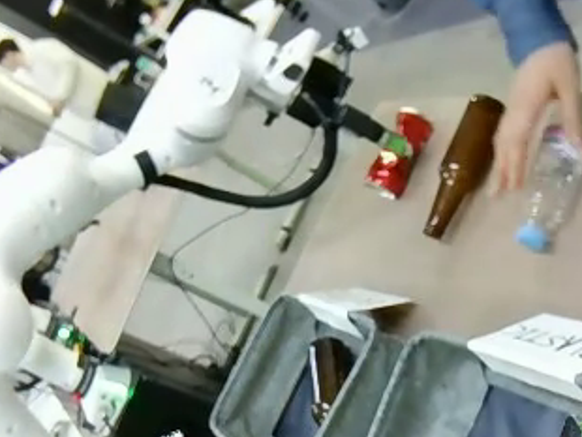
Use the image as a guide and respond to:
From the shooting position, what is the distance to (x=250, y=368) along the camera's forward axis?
95.8 cm

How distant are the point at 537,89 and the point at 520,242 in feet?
0.581

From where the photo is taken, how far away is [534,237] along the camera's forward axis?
0.684 metres

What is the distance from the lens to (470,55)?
102.99 inches

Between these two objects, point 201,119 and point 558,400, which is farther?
point 201,119

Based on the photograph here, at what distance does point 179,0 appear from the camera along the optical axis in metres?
4.941

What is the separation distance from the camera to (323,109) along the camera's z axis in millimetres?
928

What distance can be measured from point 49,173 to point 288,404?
0.460 m

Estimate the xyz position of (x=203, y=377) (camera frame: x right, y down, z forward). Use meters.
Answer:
(-0.299, 0.532, 2.257)

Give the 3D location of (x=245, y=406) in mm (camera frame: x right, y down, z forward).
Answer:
(-68, 267, 957)

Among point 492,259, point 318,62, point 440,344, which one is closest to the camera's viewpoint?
point 440,344

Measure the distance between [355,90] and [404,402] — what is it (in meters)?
2.763

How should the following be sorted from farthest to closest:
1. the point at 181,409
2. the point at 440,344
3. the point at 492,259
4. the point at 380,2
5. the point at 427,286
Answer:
the point at 380,2 → the point at 181,409 → the point at 427,286 → the point at 492,259 → the point at 440,344

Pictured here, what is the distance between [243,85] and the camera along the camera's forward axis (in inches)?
35.19

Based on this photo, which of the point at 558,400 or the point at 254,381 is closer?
the point at 558,400

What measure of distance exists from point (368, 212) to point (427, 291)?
0.227 m

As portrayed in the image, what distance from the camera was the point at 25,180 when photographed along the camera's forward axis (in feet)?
2.444

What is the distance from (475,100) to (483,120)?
31 mm

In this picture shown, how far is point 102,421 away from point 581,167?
5.271 feet

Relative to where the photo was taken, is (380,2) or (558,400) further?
(380,2)

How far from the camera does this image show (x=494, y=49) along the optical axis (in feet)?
8.182

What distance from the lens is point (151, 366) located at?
2135 mm

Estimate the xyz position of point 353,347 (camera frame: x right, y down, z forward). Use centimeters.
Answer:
(8.2, 17.0, 88.9)
